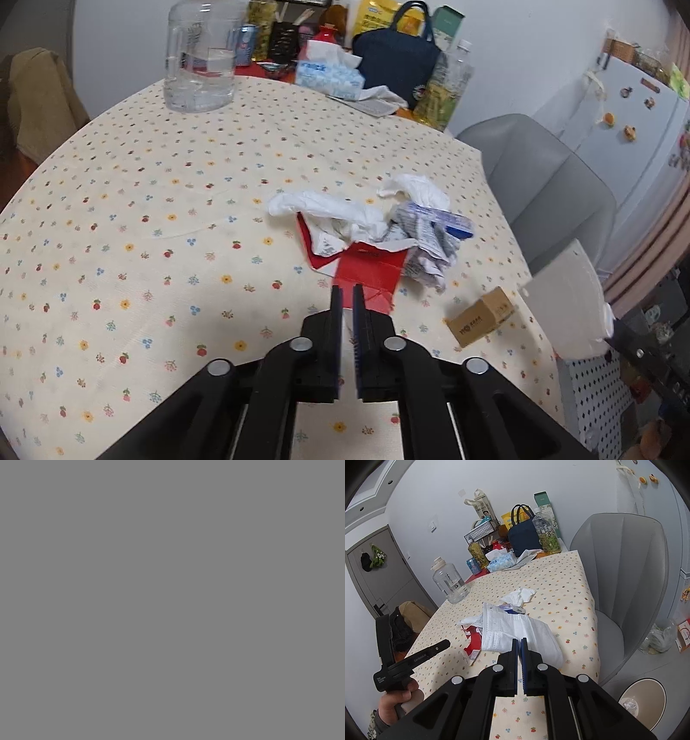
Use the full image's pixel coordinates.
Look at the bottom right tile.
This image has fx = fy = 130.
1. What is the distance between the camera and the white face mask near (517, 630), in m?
I'd estimate 0.145 m.
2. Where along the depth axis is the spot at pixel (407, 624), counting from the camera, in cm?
62.0 cm, roughly.
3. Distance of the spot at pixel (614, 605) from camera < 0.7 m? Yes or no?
yes
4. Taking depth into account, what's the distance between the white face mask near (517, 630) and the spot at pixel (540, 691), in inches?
3.3 in
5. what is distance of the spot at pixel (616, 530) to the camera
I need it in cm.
Roughly 33.5 cm.
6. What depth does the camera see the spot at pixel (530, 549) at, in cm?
Looks like 64.1 cm.
